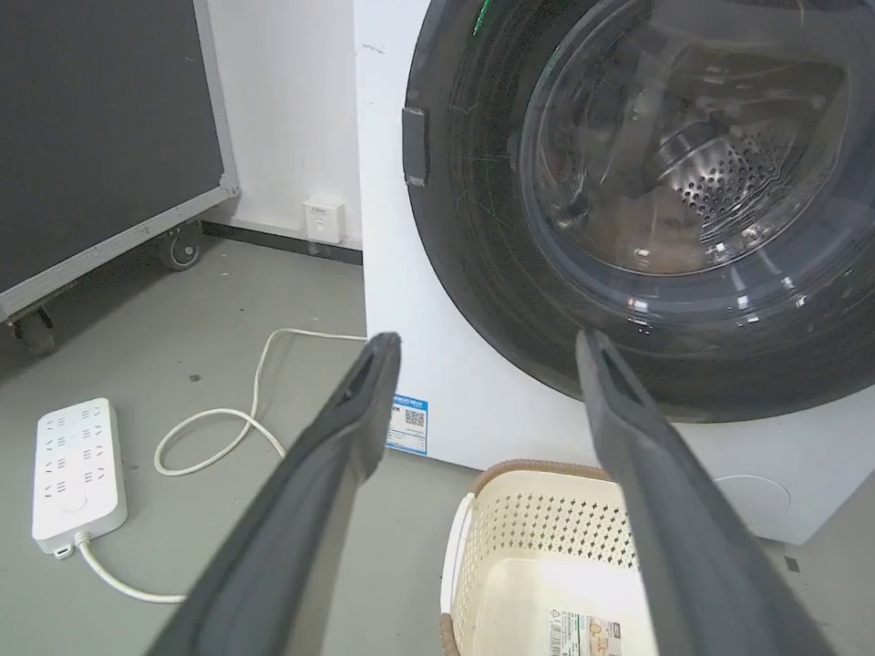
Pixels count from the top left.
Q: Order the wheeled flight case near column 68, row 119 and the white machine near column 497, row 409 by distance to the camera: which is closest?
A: white machine
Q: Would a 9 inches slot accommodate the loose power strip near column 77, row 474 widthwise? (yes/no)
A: yes
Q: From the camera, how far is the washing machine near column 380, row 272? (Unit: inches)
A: 19.4
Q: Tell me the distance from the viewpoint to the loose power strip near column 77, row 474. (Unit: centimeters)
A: 57.8
